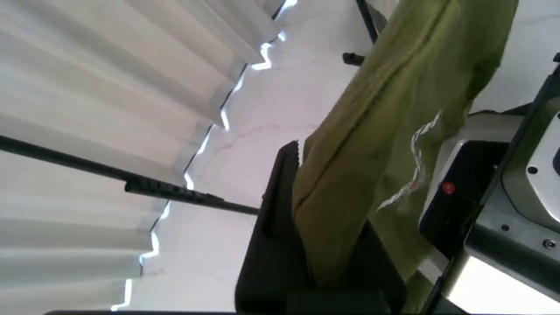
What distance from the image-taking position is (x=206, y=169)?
1.545 metres

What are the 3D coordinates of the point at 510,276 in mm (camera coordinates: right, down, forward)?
(209, 106, 254)

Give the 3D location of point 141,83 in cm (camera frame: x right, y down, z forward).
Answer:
(-57.4, -31.4, 118.7)

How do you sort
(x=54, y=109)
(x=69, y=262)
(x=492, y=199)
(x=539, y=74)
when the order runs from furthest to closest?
(x=69, y=262) > (x=54, y=109) > (x=539, y=74) > (x=492, y=199)

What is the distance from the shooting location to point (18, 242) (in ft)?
3.632

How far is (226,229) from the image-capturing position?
53.66 inches

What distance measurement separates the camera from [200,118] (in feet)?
4.970

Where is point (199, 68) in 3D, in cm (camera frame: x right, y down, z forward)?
(-38.5, -44.3, 139.9)

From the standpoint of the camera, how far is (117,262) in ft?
4.844

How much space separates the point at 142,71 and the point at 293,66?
703 mm

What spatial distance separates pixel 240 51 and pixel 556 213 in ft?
4.645

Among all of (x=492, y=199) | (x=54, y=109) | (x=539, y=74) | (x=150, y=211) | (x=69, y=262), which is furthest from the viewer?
(x=150, y=211)

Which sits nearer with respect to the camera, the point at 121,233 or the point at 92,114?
the point at 92,114

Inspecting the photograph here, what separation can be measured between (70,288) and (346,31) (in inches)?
70.28

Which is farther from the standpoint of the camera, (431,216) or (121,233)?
(121,233)

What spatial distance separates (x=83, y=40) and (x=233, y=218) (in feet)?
3.024

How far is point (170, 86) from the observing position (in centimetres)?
130.2

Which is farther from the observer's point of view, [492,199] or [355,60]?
[355,60]

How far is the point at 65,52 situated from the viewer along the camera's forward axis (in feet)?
3.213

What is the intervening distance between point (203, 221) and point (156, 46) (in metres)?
0.847

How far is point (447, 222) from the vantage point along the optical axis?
710mm

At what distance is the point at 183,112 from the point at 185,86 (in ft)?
0.427

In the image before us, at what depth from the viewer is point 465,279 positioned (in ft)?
0.877
